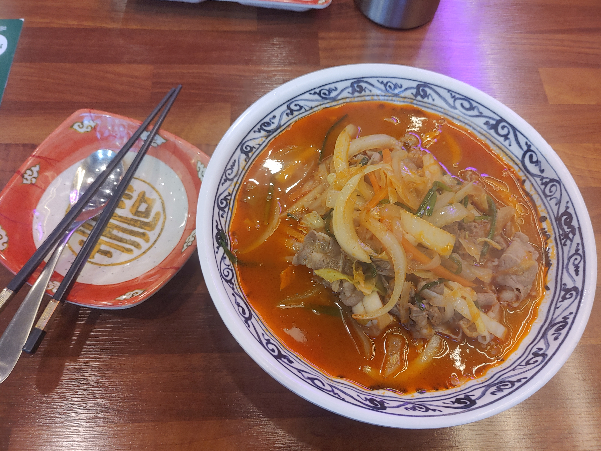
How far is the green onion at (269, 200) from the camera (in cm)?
31.3
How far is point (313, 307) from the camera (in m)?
0.279
